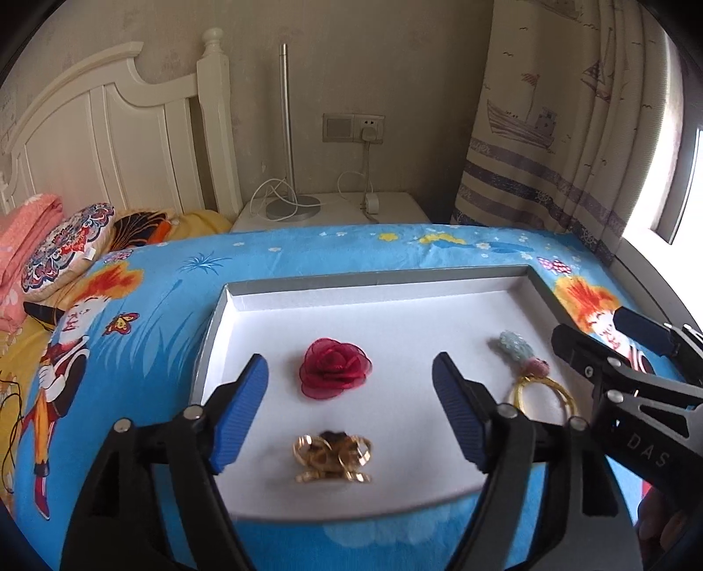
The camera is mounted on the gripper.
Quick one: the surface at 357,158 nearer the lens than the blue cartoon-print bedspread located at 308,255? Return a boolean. False
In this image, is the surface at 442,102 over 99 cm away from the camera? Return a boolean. False
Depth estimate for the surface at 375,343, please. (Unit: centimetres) 20.3 cm or so.
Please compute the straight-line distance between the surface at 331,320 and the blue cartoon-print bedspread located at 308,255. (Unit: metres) Close to 0.092 m.
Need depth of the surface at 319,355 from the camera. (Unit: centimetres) The surface at 319,355 sits about 16.7 cm away.
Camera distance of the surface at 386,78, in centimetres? Roughly 59.0 cm.
